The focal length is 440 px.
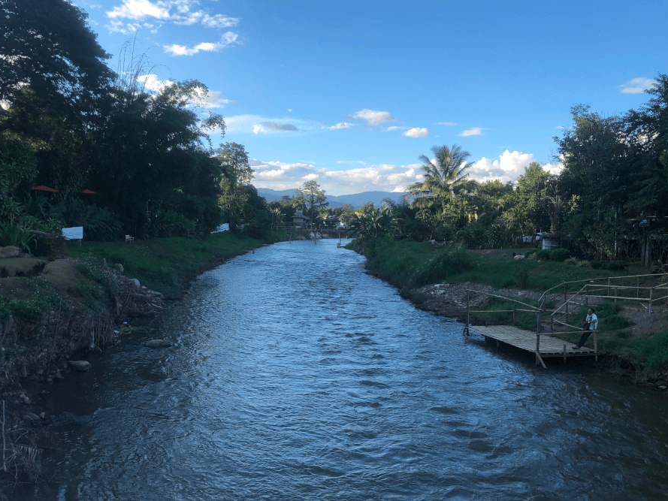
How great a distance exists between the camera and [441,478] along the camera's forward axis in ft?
32.4

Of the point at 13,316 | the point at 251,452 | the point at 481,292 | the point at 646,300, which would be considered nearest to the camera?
the point at 251,452

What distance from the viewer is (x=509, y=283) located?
25789 mm

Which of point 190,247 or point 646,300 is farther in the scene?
point 190,247

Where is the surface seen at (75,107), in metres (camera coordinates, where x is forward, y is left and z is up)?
(29.14, 17.32, 9.56)

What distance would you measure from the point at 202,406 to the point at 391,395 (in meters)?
5.81

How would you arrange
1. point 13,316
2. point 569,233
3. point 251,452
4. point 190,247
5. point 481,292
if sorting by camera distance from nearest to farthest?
point 251,452, point 13,316, point 481,292, point 569,233, point 190,247

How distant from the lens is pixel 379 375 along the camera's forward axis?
15.7 meters

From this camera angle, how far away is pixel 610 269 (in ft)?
78.7

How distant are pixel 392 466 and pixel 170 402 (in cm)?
670

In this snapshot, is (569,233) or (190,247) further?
(190,247)

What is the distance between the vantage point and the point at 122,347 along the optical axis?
1724 cm

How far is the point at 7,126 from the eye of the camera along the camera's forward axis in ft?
88.2

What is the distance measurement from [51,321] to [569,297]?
20669 millimetres

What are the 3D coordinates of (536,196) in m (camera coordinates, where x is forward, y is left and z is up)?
(38.25, -17.13, 4.59)

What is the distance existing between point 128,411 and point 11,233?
11716mm

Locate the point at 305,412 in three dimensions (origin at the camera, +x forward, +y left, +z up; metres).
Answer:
(12.80, 0.83, -4.69)

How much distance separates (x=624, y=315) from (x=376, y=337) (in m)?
9.96

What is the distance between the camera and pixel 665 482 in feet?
32.1

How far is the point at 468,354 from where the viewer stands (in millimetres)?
18303

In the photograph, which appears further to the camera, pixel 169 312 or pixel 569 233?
pixel 569 233

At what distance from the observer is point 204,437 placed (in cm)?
1113

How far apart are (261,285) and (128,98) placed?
17.4 metres
